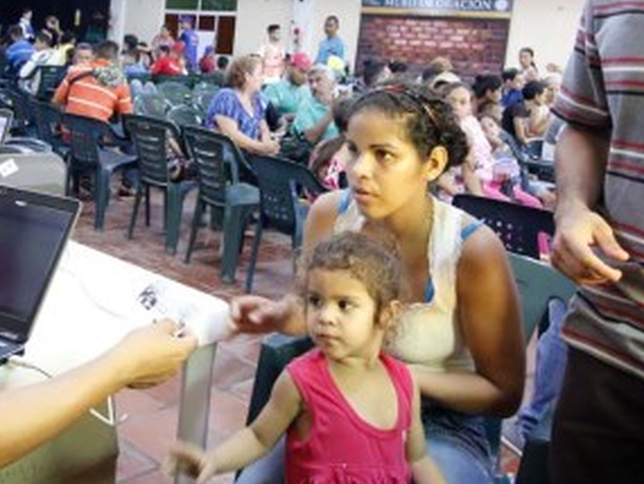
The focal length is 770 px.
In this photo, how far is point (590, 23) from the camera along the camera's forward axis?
143 centimetres

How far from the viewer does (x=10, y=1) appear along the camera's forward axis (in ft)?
59.0

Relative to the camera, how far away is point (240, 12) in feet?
51.8

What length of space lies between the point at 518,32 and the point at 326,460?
1197cm

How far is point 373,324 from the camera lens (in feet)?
4.88

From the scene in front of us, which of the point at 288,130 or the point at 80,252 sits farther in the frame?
the point at 288,130

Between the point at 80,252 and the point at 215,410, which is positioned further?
the point at 215,410

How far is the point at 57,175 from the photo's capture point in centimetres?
202

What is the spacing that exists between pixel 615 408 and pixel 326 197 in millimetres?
783

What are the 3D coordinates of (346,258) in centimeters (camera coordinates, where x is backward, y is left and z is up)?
(-145, -4, -3)

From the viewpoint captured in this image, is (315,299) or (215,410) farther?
(215,410)

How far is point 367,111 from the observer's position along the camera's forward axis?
1713 millimetres

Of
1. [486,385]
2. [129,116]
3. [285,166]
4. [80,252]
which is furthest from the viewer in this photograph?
[129,116]

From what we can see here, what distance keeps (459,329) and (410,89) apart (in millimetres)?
546

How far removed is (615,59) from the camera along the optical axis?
1346 millimetres

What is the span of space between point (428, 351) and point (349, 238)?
0.36m

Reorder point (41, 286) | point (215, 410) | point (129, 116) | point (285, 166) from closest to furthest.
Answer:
point (41, 286)
point (215, 410)
point (285, 166)
point (129, 116)

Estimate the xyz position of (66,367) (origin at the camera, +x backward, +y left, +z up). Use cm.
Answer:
(-137, 46, -23)

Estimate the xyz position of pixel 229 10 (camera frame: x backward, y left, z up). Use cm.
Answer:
(-1600, 197, 494)

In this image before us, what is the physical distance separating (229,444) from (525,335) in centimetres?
74

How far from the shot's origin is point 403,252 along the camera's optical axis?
5.71 feet

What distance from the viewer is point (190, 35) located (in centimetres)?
1506

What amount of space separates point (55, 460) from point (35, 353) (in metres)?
0.22
